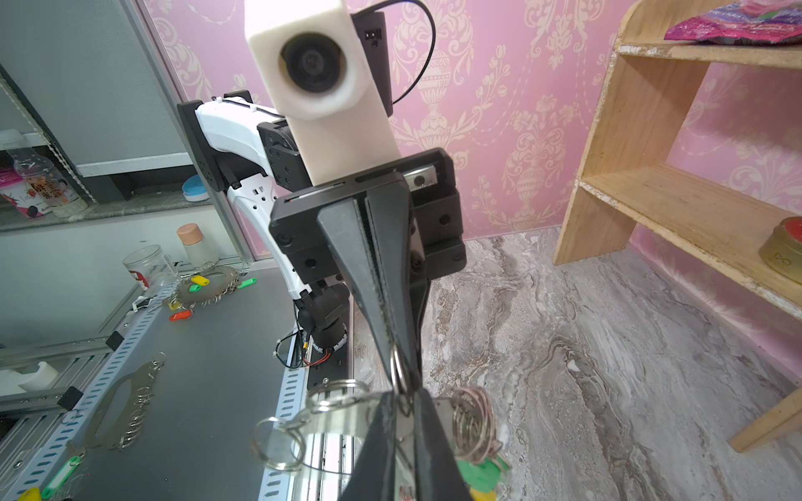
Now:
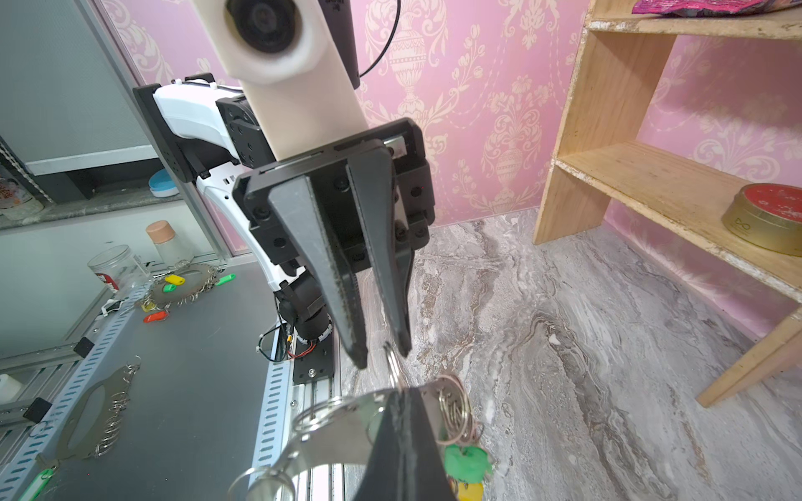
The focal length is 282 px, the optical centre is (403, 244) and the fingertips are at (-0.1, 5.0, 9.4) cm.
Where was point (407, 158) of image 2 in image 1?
[437, 186]
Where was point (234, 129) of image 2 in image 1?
[273, 153]
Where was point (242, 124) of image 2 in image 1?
[280, 149]
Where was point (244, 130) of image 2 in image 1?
[282, 154]
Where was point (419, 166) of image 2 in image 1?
[449, 195]
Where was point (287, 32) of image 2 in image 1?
[332, 74]
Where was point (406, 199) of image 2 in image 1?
[427, 229]
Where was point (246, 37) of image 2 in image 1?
[295, 79]
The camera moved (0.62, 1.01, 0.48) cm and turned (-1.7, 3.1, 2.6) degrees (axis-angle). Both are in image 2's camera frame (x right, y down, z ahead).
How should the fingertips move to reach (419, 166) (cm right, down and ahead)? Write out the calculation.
Match in image 1: (449, 195)
Lens distortion: small, but non-square pixels can throw off triangulation
Estimated depth ≈ 16.3 cm
Right of the camera ≈ 0.9 cm
Down from the camera ≈ -4.2 cm
From the fingertips = (right, down, depth) - fingertips = (0.9, -4.2, 16.3) - (-0.1, 5.0, 9.4) = (1.0, -9.2, 6.9) cm
Would the fingertips close on that exact spot? no
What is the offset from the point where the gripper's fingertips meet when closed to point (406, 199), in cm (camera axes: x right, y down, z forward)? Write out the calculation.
Match in image 1: (427, 229)
Lens distortion: small, but non-square pixels can throw off triangulation
Estimated depth ≈ 17.0 cm
Right of the camera ≈ 0.2 cm
Down from the camera ≈ -2.5 cm
From the fingertips = (right, down, depth) - fingertips = (0.2, -2.5, 17.0) - (-0.1, 5.0, 9.4) = (0.3, -7.5, 7.6) cm
Would the fingertips close on that exact spot? no
